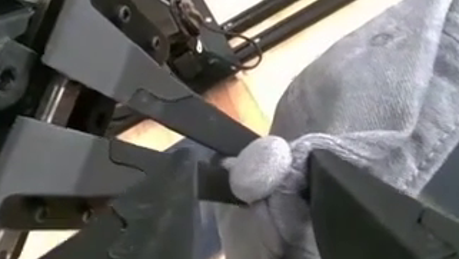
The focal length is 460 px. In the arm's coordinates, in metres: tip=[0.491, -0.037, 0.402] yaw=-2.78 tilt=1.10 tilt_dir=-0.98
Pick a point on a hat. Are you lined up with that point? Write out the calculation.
Hat: at (419, 73)
Where the gripper would land if lowered straight down: (268, 179)
Error right in the picture ≈ 0.043 m
Error up in the picture ≈ 0.031 m
Picture right, in the arm's axes = (cos(yaw), sin(yaw)) = (cos(-2.78), sin(-2.78)) = (-0.935, -0.354)
Picture up, in the arm's axes = (-sin(yaw), cos(yaw)) = (0.354, -0.935)
Move = error right × picture right + error up × picture up = 0.043 × (-0.935, -0.354) + 0.031 × (0.354, -0.935) = (-0.029, -0.044) m
Target = tip + move = (0.491, -0.037) + (-0.029, -0.044) = (0.462, -0.081) m
Distance to move = √((-0.029)² + (-0.044)²) = 0.053 m
Lined up (within 0.02 m)? 0.053 ≥ 0.02, so no
